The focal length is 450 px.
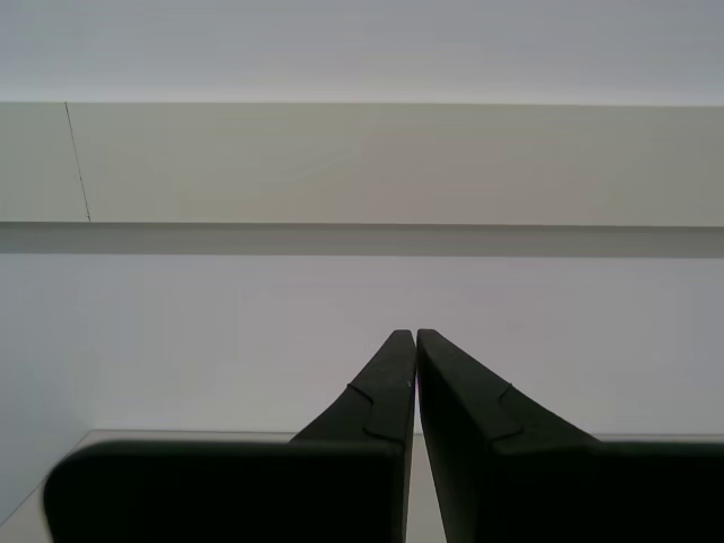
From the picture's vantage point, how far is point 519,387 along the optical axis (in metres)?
0.557

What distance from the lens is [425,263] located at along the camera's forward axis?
506mm

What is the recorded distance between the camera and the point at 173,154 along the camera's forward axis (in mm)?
423

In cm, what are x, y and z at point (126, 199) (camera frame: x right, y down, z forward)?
(-24.6, -7.6, 44.3)

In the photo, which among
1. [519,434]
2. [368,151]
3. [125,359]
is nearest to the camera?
[519,434]

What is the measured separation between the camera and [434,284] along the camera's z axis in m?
0.513

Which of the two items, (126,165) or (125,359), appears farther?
(125,359)

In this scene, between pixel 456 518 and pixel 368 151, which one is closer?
pixel 456 518

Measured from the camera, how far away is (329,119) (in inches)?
16.17

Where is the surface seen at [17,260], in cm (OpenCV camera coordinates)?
(-39.9, -1.7, 49.6)

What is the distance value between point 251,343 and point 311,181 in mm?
215

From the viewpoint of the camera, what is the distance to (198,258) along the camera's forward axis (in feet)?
1.638

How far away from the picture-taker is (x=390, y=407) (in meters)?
0.065

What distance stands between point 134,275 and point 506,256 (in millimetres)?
425

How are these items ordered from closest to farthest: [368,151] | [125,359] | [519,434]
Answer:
[519,434], [368,151], [125,359]

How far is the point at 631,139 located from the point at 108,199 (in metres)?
0.520

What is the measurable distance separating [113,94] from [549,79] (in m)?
0.430

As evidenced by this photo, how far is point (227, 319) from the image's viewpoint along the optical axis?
52.2 cm

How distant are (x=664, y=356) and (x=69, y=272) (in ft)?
2.354

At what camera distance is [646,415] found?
0.573 meters

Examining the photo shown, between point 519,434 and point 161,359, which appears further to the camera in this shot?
point 161,359

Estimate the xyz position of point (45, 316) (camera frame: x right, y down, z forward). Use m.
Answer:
(-0.382, 0.048, 0.516)

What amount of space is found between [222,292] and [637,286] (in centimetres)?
48.5
